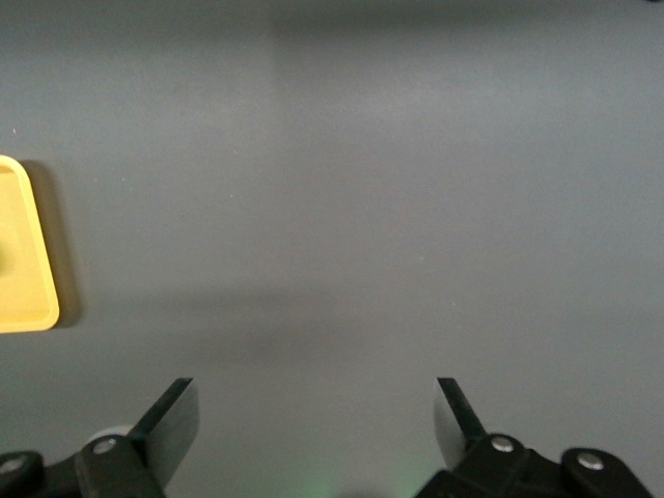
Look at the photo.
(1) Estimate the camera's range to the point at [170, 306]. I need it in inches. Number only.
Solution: 24
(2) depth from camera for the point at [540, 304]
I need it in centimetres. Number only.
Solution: 59
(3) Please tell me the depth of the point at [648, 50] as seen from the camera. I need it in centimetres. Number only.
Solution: 52
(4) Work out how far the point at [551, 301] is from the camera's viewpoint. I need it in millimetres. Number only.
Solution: 588
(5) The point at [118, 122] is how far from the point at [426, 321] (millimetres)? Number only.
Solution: 532
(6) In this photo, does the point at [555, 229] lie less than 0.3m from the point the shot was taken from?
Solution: no
